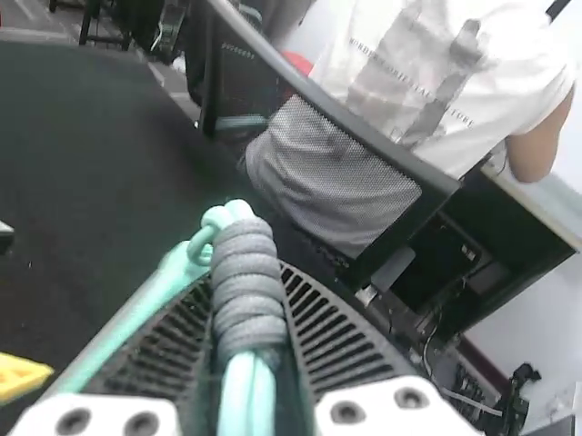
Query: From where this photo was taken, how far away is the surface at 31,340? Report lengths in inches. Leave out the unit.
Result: 11.9
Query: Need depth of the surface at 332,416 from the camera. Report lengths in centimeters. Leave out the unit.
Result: 7.3
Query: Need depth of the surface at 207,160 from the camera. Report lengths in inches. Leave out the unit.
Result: 21.6
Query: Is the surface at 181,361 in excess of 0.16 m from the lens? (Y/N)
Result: N
